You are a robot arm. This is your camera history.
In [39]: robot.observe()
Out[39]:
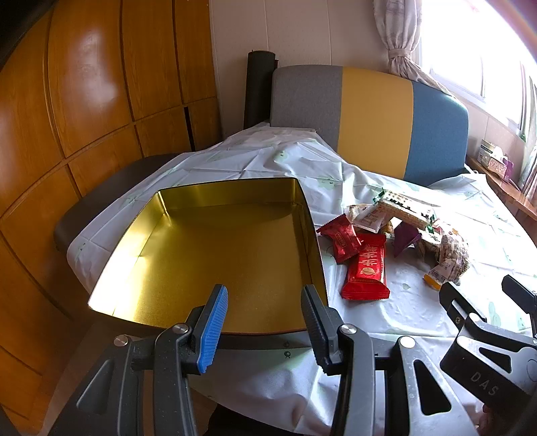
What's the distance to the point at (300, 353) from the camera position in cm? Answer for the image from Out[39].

18.2 centimeters

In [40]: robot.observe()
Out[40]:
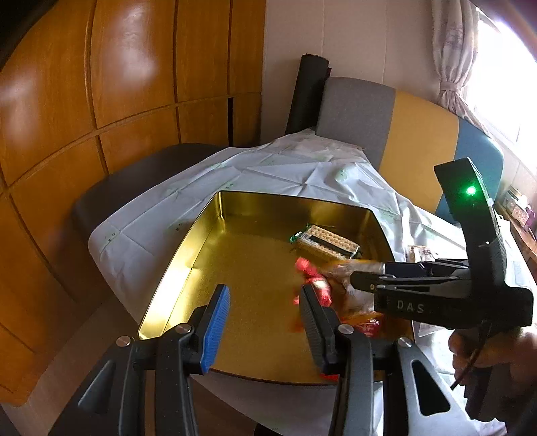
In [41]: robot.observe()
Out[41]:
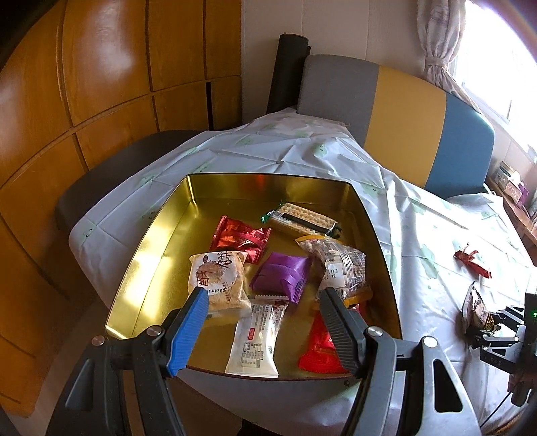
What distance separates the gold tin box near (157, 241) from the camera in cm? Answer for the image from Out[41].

25.1 centimeters

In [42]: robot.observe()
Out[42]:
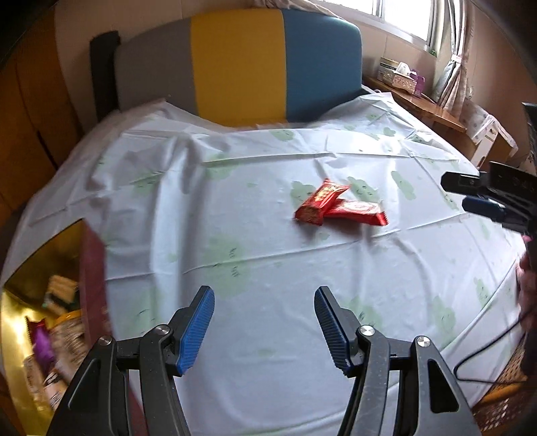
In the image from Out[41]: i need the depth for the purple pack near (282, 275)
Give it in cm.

20.4 centimeters

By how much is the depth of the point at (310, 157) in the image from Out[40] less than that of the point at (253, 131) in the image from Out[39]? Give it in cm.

25.8 centimeters

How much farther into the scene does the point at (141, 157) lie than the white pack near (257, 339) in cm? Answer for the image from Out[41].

34.8 centimeters

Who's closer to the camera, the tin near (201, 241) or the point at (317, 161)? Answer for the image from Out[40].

the tin near (201, 241)

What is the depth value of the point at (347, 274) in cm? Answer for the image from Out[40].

22.3 centimeters

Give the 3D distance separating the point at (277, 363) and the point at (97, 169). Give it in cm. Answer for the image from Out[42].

44.2 centimeters

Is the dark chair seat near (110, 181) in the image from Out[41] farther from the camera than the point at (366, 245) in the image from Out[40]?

yes

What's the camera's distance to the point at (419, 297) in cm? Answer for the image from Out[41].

21.6 centimeters

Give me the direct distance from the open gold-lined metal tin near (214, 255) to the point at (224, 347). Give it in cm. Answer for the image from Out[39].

14.1 centimeters

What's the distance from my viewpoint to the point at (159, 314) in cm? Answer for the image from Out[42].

17.3 centimeters

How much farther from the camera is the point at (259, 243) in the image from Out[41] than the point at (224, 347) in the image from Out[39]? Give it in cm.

7.5 centimeters

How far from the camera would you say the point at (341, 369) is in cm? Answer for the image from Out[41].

15.5 centimeters

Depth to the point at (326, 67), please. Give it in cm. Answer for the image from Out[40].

87.1 centimeters

